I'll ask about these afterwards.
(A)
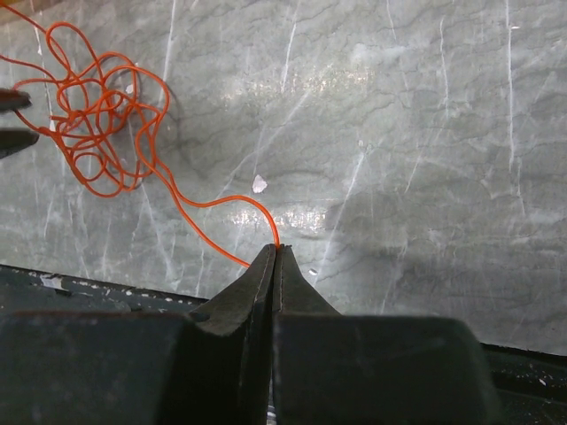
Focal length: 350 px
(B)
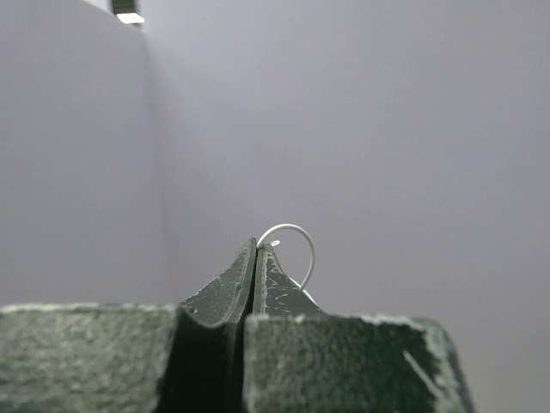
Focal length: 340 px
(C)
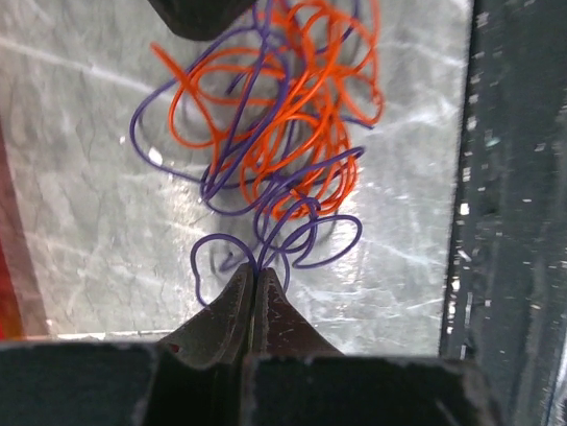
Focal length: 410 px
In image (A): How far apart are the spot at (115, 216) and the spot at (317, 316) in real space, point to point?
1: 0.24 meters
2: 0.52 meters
1

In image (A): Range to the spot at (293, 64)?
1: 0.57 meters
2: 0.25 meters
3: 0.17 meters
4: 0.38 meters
3

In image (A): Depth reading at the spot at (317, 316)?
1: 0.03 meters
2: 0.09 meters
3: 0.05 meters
1

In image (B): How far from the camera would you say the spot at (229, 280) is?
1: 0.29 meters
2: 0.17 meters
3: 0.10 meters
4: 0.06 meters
3

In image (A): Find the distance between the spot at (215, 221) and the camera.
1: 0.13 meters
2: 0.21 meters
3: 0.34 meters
2

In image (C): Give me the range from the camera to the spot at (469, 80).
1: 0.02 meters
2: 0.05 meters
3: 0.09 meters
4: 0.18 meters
4

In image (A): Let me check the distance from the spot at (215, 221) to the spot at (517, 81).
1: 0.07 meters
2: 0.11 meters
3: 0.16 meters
3

